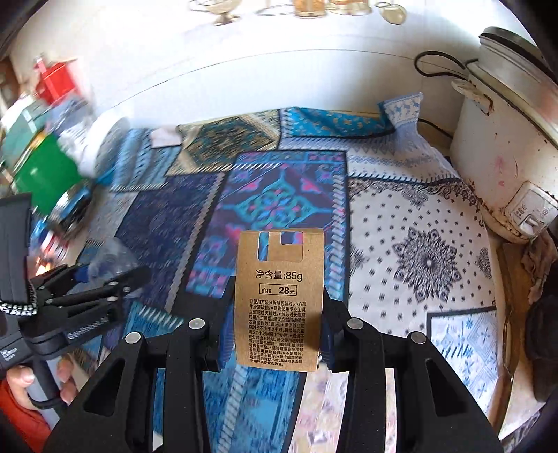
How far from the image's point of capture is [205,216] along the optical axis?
12.16 inches

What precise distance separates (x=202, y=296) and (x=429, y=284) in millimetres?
270

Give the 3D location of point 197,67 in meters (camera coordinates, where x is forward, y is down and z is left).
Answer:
(0.306, -0.316, 0.145)

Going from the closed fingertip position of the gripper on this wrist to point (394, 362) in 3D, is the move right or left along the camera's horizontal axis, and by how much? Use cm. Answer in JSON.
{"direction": "right", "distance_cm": 4.6}

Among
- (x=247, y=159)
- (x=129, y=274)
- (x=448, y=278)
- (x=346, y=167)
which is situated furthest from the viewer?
(x=247, y=159)

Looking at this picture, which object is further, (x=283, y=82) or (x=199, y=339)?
(x=283, y=82)

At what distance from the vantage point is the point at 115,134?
1.235ft

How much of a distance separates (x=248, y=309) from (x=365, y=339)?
0.165 feet

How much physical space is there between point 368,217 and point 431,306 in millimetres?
139

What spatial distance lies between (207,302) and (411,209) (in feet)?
0.959

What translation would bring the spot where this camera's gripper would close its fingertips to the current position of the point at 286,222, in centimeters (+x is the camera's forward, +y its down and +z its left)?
(14.8, -4.7, -1.6)

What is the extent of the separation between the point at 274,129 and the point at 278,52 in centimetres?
15.7

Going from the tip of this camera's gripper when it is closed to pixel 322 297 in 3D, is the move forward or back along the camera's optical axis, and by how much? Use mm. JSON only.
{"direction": "back", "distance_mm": 43}

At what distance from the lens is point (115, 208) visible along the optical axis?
0.381 m

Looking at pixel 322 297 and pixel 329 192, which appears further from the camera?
pixel 329 192

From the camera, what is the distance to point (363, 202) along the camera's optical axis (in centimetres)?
27.3

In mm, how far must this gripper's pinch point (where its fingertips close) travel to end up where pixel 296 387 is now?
125

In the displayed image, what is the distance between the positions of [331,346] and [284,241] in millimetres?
47

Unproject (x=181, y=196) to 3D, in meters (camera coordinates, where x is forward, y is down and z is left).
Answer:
(0.347, -0.061, 0.159)

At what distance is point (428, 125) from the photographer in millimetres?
291

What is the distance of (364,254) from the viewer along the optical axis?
23.3cm

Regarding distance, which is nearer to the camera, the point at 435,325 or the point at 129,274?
the point at 129,274

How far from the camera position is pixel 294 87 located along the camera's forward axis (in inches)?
12.72

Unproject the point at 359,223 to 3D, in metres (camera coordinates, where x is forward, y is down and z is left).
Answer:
(0.257, -0.010, -0.109)

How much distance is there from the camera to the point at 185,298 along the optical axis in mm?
242

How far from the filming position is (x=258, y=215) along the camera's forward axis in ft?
0.957

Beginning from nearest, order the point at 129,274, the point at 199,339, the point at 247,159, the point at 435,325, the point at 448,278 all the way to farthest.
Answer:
the point at 199,339 → the point at 129,274 → the point at 435,325 → the point at 448,278 → the point at 247,159
